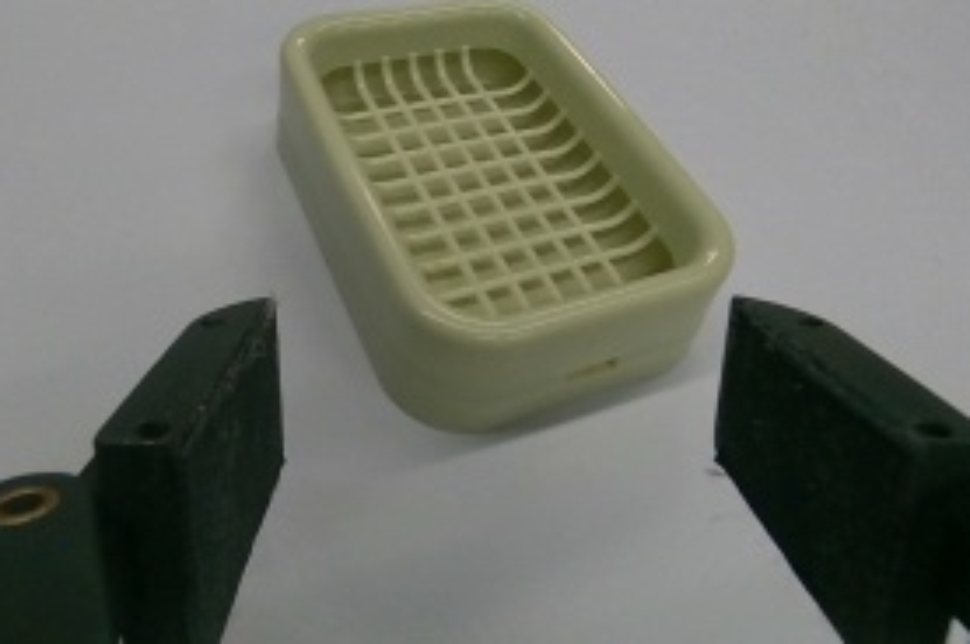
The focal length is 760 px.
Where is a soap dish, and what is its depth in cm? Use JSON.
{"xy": [499, 208], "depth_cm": 19.7}
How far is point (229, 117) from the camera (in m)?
0.233
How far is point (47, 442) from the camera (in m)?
0.161
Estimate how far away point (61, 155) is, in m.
0.214
